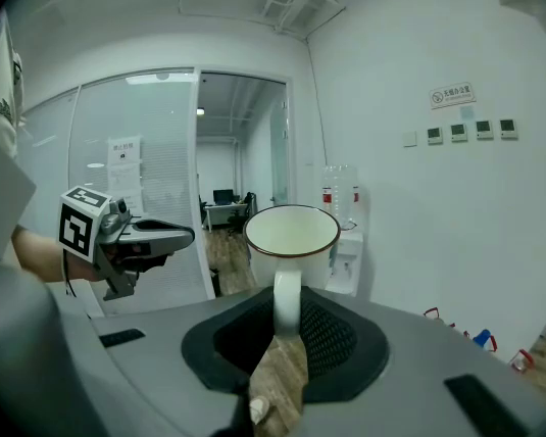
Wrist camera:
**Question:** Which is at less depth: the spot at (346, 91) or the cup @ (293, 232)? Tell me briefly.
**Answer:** Closer: the cup @ (293, 232)

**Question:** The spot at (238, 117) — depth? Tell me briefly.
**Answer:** 144.8 inches.

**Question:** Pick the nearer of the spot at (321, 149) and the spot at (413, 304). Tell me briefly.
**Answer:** Going with the spot at (413, 304).

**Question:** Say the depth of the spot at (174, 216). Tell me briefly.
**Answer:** Roughly 48.1 inches from the viewpoint.

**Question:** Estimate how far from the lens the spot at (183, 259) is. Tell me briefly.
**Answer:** 50.3 inches.

